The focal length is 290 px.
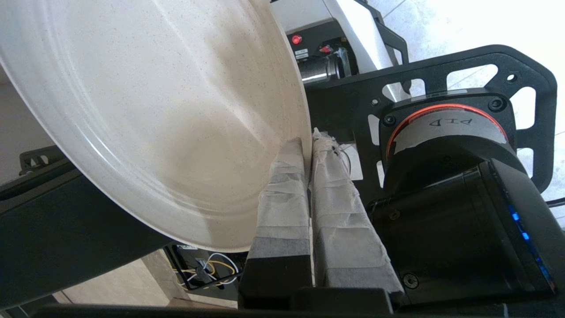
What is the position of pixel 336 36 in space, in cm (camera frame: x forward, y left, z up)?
(79.7, -14.5, 34.5)

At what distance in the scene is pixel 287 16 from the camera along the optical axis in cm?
81.9

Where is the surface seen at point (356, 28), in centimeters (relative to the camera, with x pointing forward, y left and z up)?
(76.9, -19.6, 35.6)

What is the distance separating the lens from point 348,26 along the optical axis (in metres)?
0.77

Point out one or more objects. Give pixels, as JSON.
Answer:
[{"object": "plate", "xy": [154, 110]}]

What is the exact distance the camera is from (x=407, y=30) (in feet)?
3.09

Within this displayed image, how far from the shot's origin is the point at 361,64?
2.644 ft

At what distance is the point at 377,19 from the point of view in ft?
2.52

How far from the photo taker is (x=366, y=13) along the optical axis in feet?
2.48

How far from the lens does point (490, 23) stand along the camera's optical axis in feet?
2.80

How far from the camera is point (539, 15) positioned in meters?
0.81
